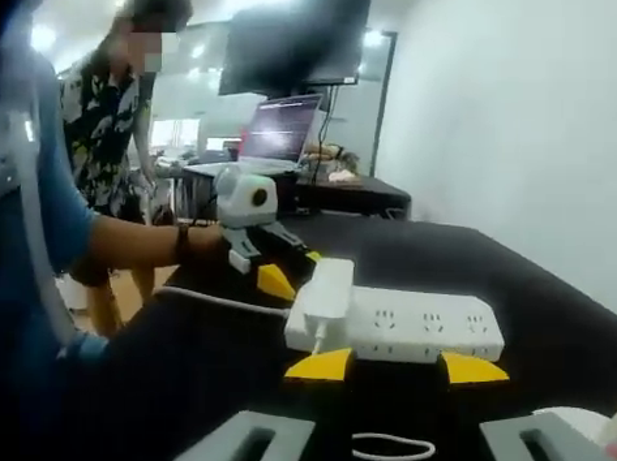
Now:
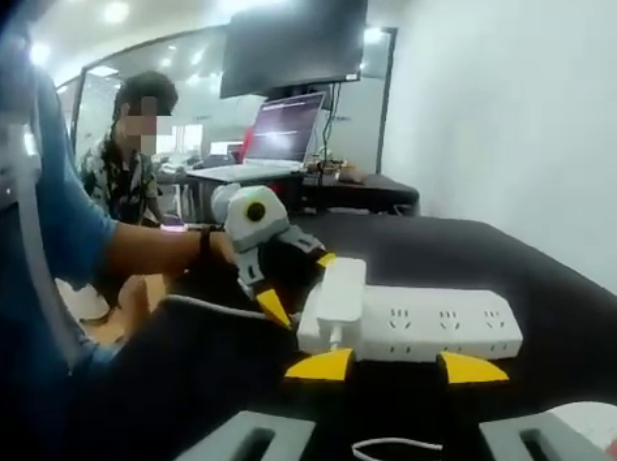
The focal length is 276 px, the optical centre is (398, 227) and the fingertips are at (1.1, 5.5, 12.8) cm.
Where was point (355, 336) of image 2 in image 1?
[341, 334]
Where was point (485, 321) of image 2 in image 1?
[468, 325]
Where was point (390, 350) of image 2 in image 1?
[374, 349]
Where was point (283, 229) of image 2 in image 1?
[269, 222]
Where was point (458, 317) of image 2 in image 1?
[441, 320]
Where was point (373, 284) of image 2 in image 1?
[360, 285]
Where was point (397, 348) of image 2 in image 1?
[380, 347]
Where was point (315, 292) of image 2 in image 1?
[304, 289]
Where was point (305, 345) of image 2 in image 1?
[292, 341]
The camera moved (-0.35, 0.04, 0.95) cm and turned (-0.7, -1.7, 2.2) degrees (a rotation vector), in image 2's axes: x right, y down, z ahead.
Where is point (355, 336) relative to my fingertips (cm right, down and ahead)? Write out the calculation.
Match in image 1: (341, 334)
Lens distortion: small
Without the rotation = (341, 334) rotated by (0.7, 1.7, -2.2) degrees = (354, 331)
Shift in y = 331 - 336 = -5 px, too small to triangulate
Depth ~ 17.1 cm
Right of the camera ~ -2.8 cm
Down from the camera ~ 7.2 cm
From the fingertips = (right, down, depth) - fingertips = (-2.8, 7.2, 17.1) - (1.1, 5.5, 12.8) = (-3.9, 1.7, 4.3) cm
Would the fingertips close on that exact spot? no
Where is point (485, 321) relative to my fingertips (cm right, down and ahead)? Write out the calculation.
Match in image 1: (468, 325)
Lens distortion: small
Without the rotation = (468, 325) rotated by (0.7, 1.7, -2.2) degrees = (480, 319)
Shift in x = 480 - 485 = -5 px, too small to triangulate
Depth ~ 23.3 cm
Right of the camera ~ 8.0 cm
Down from the camera ~ 8.6 cm
From the fingertips = (right, down, depth) - fingertips = (8.0, 8.6, 23.3) - (1.1, 5.5, 12.8) = (6.9, 3.1, 10.5) cm
Would the fingertips close on that exact spot? no
